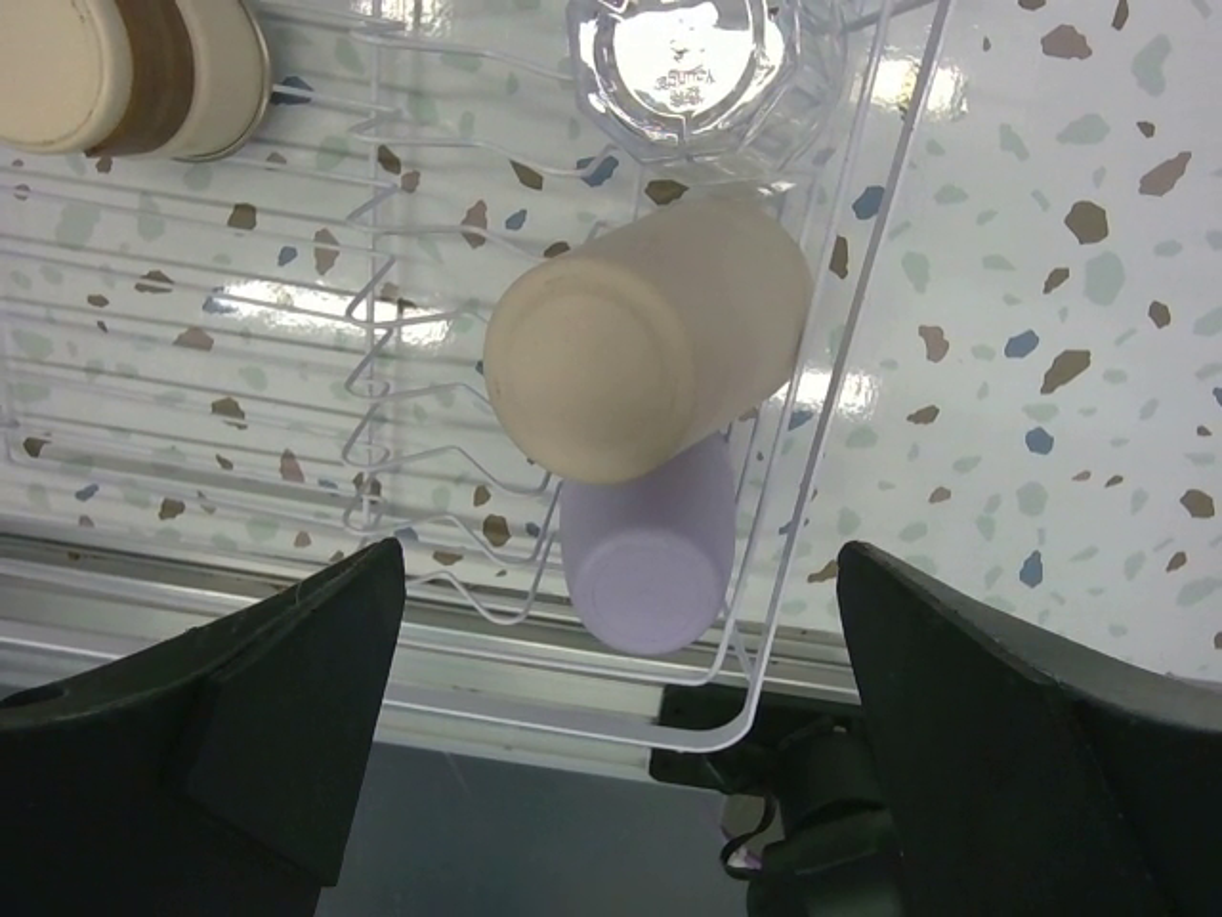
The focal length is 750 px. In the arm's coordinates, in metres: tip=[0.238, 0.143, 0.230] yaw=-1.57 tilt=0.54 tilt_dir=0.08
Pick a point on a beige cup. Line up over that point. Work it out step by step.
Beige cup: pixel (625, 348)
Going straight down, the gripper lands at: (630, 474)
Offset right in the image ≈ -0.001 m
Offset up in the image ≈ 0.033 m
Image right, in the arm's axes = (cos(yaw), sin(yaw)) = (cos(-1.57), sin(-1.57)) = (0.001, -1.000)
Image up, in the arm's axes = (-sin(yaw), cos(yaw)) = (1.000, 0.001)
Move = offset right · image right + offset up · image up = -0.001 · (0.001, -1.000) + 0.033 · (1.000, 0.001) = (0.033, 0.001) m
New position = tip + move = (0.238, 0.143) + (0.033, 0.001) = (0.271, 0.144) m
Distance to move = √(0.033² + 0.001²) = 0.033 m
Lined up already (within 0.02 m)? 0.033 ≥ 0.02, so no
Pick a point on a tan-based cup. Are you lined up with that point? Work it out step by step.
Tan-based cup: pixel (104, 77)
Going straight down, the gripper lands at: (630, 474)
Offset right in the image ≈ -0.159 m
Offset up in the image ≈ 0.104 m
Image right, in the arm's axes = (cos(yaw), sin(yaw)) = (cos(-1.57), sin(-1.57)) = (0.001, -1.000)
Image up, in the arm's axes = (-sin(yaw), cos(yaw)) = (1.000, 0.001)
Move = offset right · image right + offset up · image up = -0.159 · (0.001, -1.000) + 0.104 · (1.000, 0.001) = (0.104, 0.159) m
New position = tip + move = (0.238, 0.143) + (0.104, 0.159) = (0.342, 0.302) m
Distance to move = √(0.104² + 0.159²) = 0.190 m
Lined up (within 0.02 m)? 0.190 ≥ 0.02, so no
